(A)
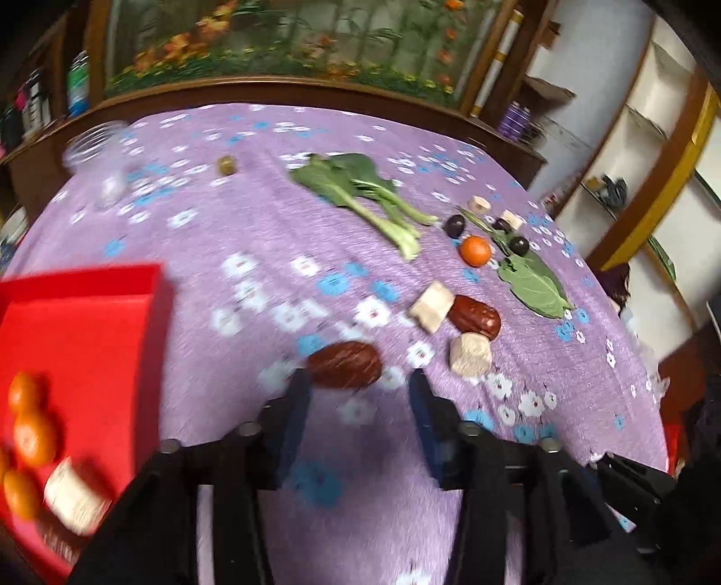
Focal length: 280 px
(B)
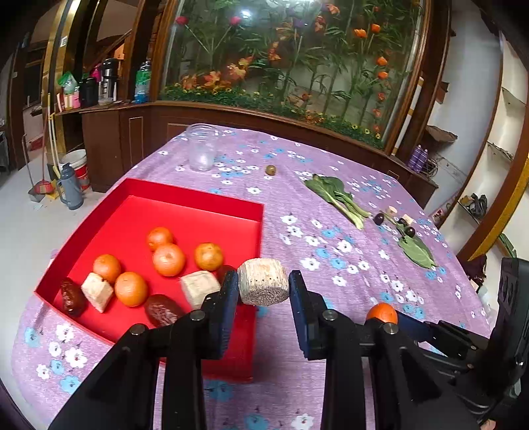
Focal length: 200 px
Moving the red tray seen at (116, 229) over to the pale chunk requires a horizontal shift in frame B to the right.
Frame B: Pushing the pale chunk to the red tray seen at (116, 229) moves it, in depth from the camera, farther
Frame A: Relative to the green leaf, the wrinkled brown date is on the left in the image.
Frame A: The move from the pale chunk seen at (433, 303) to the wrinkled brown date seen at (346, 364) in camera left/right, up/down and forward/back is 5.8 cm left, 3.2 cm down and 4.6 cm back.
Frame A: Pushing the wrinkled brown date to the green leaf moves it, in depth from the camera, farther
